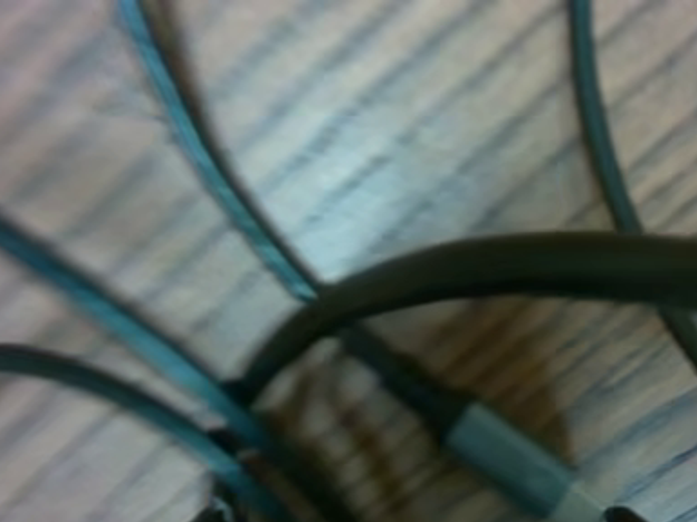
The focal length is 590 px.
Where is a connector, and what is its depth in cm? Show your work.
Pixel: (534, 479)
Opposite edges: (508, 498), (544, 450)
Size in pixels = sqrt((544 - 508)^2 + (498 - 450)^2) = 60 px
Physical size: about 1.1 cm
Depth = focal length * physical size / size in pixels = 590 * 1.1 / 60 = 10.8 cm
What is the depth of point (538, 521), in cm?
11.0
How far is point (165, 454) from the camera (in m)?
0.112
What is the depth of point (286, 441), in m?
0.111
